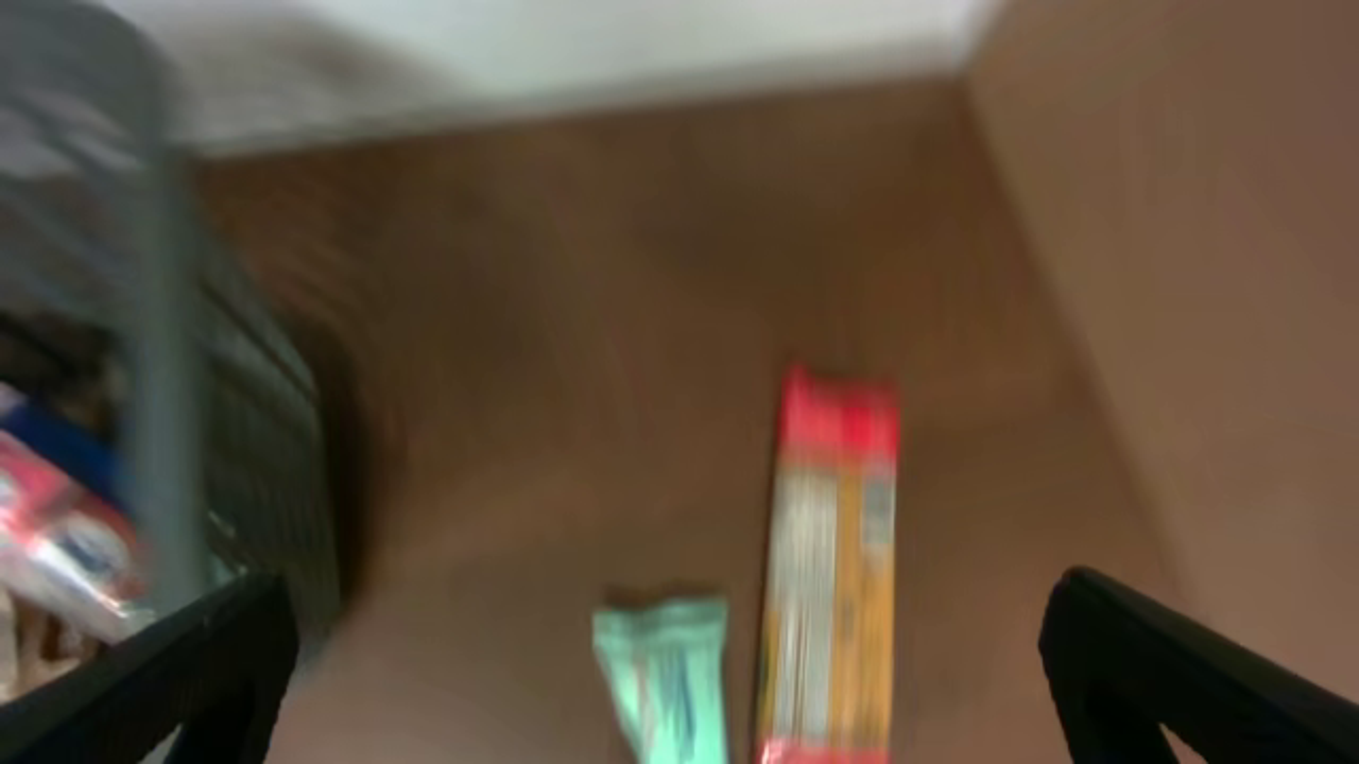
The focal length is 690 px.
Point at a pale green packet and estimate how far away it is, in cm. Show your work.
Location: (659, 646)
Opposite edges: (608, 681), (720, 681)
Size in pixels = 720 − 608 = 112 px
Physical size ≈ 6.9 cm
Depth = focal length × physical size / size in pixels = 690 × 6.9 / 112 = 42.5 cm
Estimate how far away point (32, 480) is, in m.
0.326
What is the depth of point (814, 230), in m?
0.567
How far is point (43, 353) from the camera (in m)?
0.393
